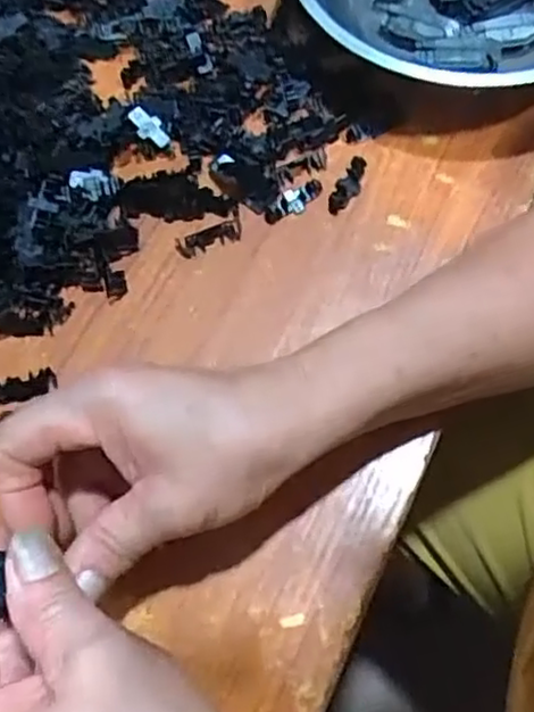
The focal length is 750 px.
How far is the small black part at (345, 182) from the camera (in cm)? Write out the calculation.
Opposite edges: (366, 161), (329, 213)
Actual span ≈ 3.4 cm
Span in pixels = √((366 - 329)² + (213 - 161)²) = 64 px
Distance from the camera = focal length × actual span / span in pixels = 750 × 3.4 / 64 = 39.8 cm
